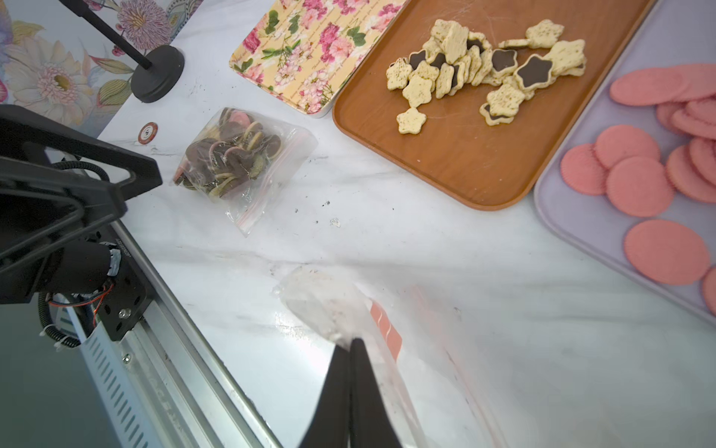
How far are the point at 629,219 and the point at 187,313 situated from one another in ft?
1.422

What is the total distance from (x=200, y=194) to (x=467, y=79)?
1.174 feet

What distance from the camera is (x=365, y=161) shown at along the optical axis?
0.933ft

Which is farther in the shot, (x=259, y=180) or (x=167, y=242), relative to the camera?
(x=167, y=242)

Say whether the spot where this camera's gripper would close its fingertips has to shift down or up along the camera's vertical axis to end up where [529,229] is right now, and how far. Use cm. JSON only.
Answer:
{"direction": "up", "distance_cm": 3.9}

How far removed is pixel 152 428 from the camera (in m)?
0.264

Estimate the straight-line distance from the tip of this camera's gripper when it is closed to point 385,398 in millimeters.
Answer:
26

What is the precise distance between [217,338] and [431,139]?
1.004 feet

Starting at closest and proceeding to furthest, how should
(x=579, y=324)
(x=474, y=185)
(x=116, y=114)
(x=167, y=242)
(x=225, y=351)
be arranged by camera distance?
(x=579, y=324) < (x=474, y=185) < (x=225, y=351) < (x=167, y=242) < (x=116, y=114)

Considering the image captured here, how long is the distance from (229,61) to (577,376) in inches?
22.22

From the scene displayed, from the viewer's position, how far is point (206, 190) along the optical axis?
0.309 meters

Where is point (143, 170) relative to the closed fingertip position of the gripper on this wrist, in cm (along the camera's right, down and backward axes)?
(-11.7, -7.3, -4.5)

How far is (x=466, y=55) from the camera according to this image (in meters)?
0.252

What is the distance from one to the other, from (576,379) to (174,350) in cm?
37.9

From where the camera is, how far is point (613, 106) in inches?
8.56

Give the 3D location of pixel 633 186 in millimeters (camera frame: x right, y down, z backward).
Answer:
(217, -19, -191)

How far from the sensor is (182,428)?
0.255 meters

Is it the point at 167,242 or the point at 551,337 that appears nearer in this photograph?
the point at 551,337

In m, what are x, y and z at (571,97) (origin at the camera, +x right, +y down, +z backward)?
(0.206, -0.101, -0.231)

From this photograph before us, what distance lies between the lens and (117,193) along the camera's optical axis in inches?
4.28

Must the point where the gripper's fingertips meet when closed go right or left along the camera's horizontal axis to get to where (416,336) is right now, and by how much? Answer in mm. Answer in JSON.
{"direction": "right", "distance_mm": 57}

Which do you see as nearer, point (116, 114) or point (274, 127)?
point (274, 127)

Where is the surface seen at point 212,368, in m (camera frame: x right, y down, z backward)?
(-0.145, 0.152, -0.265)

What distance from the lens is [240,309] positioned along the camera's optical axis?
0.905ft

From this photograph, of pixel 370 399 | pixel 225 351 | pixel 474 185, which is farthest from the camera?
pixel 225 351

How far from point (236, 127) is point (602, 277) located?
1.275ft

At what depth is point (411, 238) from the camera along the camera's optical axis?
9.53 inches
